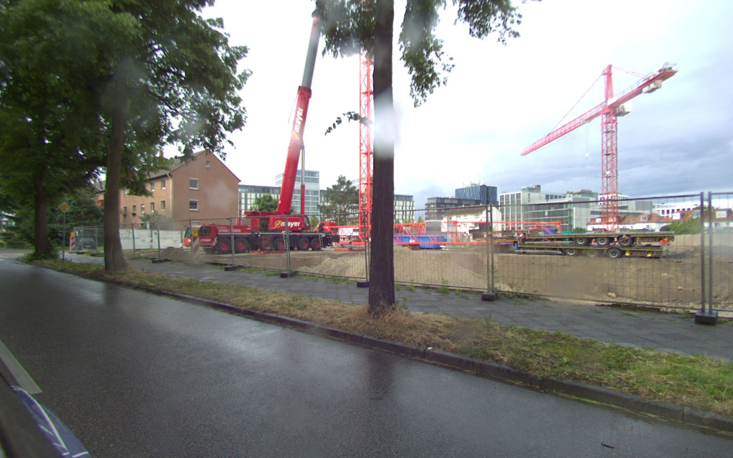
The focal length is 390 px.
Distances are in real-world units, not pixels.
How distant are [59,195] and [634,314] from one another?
32.7 meters

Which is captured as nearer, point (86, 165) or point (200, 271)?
point (200, 271)

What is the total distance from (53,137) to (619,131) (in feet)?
300

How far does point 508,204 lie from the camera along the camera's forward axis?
8.16 meters

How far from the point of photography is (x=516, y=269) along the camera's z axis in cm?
3082

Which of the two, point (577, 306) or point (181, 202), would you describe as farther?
point (181, 202)

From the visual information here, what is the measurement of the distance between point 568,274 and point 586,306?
22.4ft

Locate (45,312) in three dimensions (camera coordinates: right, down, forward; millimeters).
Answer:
(-6312, 1588, 7604)

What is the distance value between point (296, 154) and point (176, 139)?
25.5 m

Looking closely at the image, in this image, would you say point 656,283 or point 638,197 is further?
point 656,283

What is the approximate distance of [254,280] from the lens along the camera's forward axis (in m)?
12.2

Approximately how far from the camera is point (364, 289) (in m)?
10.2

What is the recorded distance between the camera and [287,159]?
41070 mm

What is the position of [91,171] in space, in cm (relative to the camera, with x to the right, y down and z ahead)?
(-1706, -344, 2396)

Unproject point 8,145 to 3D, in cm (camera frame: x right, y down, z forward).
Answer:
(-2336, -525, 2505)

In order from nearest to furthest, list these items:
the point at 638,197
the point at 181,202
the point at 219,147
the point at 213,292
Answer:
the point at 638,197, the point at 213,292, the point at 219,147, the point at 181,202

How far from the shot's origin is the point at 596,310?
71.9ft

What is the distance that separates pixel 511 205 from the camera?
8137 millimetres

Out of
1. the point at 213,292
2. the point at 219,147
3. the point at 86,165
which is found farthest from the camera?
the point at 86,165

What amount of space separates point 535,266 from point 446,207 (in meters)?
24.4

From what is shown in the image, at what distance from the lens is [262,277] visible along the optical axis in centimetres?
1282

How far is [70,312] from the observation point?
7491 mm

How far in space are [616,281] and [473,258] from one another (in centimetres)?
1056
